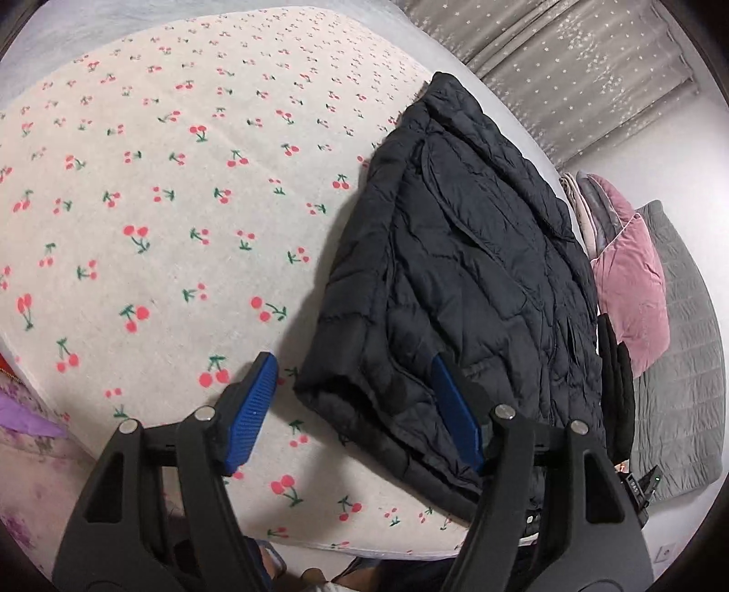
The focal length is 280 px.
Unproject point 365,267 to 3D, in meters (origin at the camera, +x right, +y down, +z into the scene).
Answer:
(0.006, -0.010, 0.140)

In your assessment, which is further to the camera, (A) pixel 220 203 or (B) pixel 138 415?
(A) pixel 220 203

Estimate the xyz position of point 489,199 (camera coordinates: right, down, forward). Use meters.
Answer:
(0.147, -0.096, 0.267)

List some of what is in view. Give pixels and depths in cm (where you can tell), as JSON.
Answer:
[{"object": "grey quilt", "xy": [684, 364]}, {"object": "black quilted puffer jacket", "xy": [455, 273], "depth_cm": 18.7}, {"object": "cherry-print bed cover", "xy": [159, 205], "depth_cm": 11.1}, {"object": "pink pillow", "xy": [630, 291]}]

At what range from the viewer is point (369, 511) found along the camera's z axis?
113mm

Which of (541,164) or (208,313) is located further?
(541,164)

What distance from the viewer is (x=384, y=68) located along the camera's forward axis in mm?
346

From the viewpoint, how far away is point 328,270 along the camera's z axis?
0.507 ft

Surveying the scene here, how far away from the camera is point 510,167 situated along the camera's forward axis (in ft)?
1.155

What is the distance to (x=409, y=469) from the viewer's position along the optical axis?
123mm

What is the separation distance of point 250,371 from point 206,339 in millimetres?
30

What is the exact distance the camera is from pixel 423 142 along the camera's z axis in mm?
238

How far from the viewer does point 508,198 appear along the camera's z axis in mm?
321

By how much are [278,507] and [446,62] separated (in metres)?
1.182

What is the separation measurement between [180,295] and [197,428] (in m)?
0.066

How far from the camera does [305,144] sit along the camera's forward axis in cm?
18.2

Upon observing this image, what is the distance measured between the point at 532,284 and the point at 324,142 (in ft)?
0.798

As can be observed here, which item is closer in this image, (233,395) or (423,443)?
(233,395)
